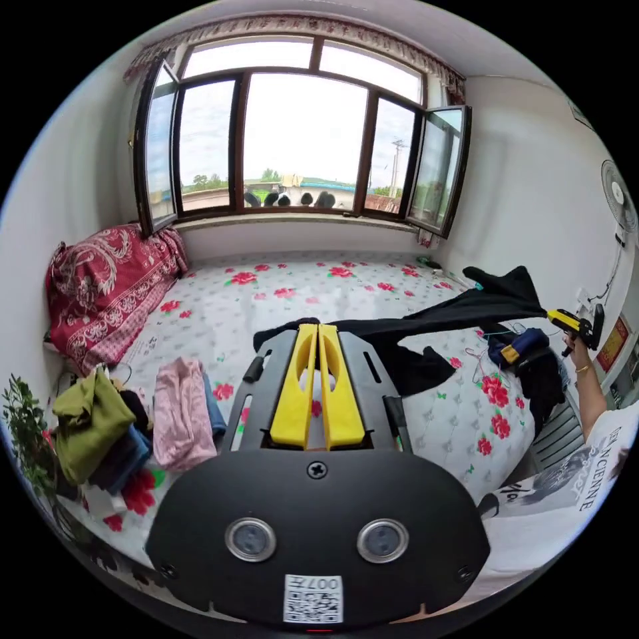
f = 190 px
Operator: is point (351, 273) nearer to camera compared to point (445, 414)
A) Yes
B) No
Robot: B)
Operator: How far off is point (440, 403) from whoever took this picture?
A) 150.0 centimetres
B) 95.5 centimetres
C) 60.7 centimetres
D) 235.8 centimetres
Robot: C)
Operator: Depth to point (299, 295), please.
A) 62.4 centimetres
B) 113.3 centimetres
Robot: B)
